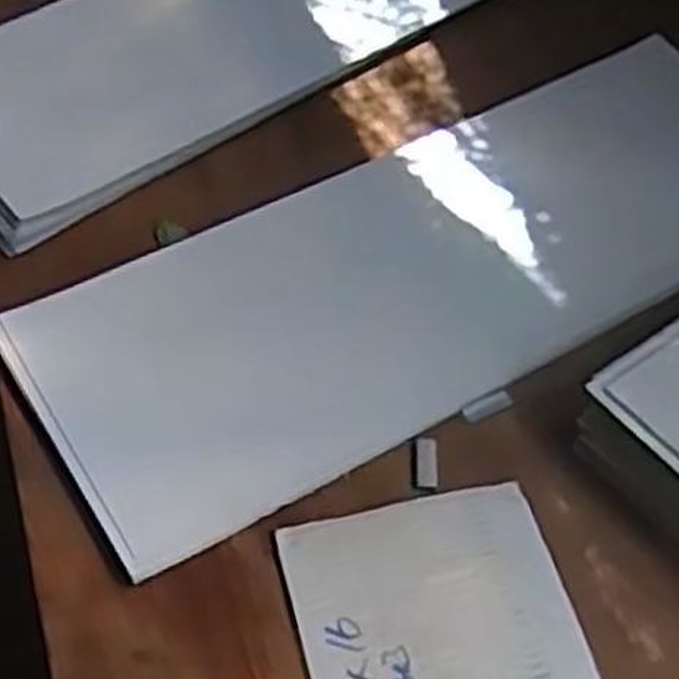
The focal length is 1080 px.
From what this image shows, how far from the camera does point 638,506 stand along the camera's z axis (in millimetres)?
653

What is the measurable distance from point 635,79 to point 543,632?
491 mm

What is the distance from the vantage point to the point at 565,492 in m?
0.664

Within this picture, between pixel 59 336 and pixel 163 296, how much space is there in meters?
0.075

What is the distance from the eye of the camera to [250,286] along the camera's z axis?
2.429ft

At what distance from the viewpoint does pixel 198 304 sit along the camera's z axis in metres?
0.733

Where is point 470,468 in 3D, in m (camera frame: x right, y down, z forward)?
(0.082, 0.081, 0.679)

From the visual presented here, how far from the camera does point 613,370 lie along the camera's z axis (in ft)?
2.152

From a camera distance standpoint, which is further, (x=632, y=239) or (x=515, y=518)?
(x=632, y=239)

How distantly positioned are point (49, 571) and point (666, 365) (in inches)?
15.23

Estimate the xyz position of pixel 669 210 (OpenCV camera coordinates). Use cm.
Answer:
(24.3, -9.5, 81.6)

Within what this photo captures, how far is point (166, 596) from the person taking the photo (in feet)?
2.035

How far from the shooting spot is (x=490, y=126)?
0.863 m

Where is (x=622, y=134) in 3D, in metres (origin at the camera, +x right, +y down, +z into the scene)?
(0.222, -0.162, 0.868)

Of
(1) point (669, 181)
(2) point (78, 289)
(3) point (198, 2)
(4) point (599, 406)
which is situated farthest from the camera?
(3) point (198, 2)

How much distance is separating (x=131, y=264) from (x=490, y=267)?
0.254m

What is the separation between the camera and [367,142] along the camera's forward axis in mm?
877

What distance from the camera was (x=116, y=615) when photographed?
0.608m

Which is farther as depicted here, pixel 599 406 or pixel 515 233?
pixel 515 233

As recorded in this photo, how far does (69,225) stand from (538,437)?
376mm

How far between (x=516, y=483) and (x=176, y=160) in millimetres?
366

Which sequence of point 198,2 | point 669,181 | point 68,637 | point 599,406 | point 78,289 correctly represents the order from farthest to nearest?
1. point 198,2
2. point 669,181
3. point 78,289
4. point 599,406
5. point 68,637
